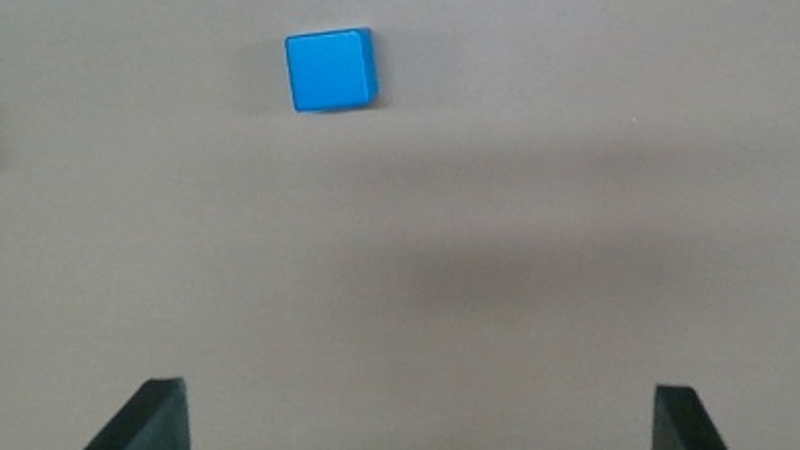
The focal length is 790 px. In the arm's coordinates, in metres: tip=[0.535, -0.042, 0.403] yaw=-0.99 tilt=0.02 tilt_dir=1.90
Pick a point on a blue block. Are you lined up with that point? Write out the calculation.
Blue block: at (332, 64)
Where the gripper would land: (468, 134)
Gap right in the picture ≈ -0.087 m
Gap up in the picture ≈ 0.053 m
Picture right, in the arm's axes = (cos(yaw), sin(yaw)) = (cos(-0.99), sin(-0.99)) = (0.549, -0.836)
Picture up, in the arm's axes = (-sin(yaw), cos(yaw)) = (0.836, 0.549)
Move = gap right × picture right + gap up × picture up = -0.087 × (0.549, -0.836) + 0.053 × (0.836, 0.549) = (-0.003, 0.102) m
New position = tip + move = (0.535, -0.042) + (-0.003, 0.102) = (0.532, 0.060) m
Distance to move = √((-0.003)² + 0.102²) = 0.102 m
Lined up (within 0.02 m)? 0.102 ≥ 0.02, so no
